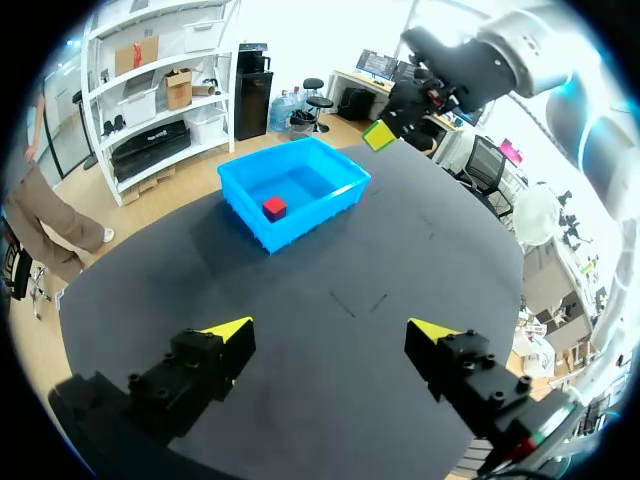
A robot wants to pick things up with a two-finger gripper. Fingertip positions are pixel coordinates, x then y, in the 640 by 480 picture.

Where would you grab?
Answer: [[322, 196], [344, 216]]

